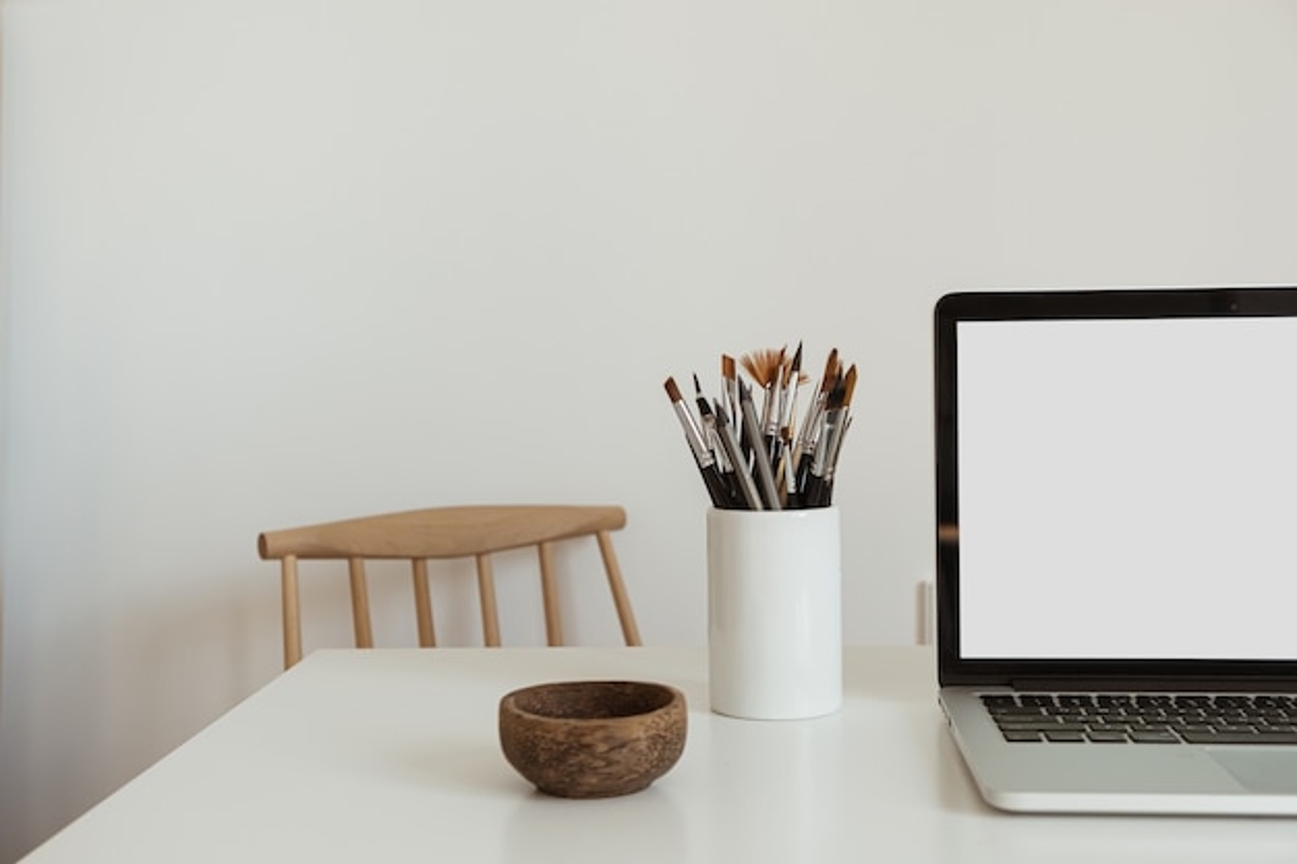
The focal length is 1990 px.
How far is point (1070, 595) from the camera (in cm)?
114.3
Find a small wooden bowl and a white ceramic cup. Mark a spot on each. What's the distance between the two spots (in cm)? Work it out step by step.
Small wooden bowl: at (593, 736), depth ≈ 97.3 cm
White ceramic cup: at (773, 612), depth ≈ 112.8 cm
Gap across the image ≈ 10.9 cm
Depth gap = 112.8 − 97.3 = 15.5 cm
Straight-line distance = √(gap across the image² + depth gap²) = √(10.9² + 15.5²) = 18.9 cm
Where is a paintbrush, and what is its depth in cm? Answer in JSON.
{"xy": [815, 421], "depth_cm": 114.8}
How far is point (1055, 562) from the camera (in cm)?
114.5
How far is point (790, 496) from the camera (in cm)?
116.2
